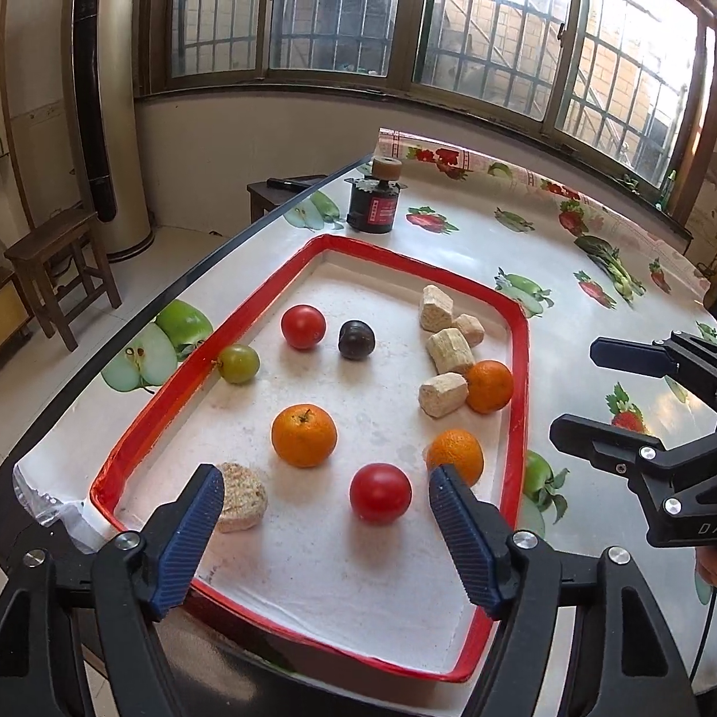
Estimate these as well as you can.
- Does the dark plum surpass 60 mm in width? Write 1 for yes and 0 for no.
= 0
- Does the green fruit surpass 16 mm in width? Write 1 for yes and 0 for no.
= 1
- Now find how far the green fruit near x=239, y=364 is from the tan cap near x=386, y=169. [mm]
= 286
- closer to camera: the red-rimmed white tray or the tan cap?
= red-rimmed white tray
- The wooden stool or the dark plum: which one is farther away from the camera?
= wooden stool
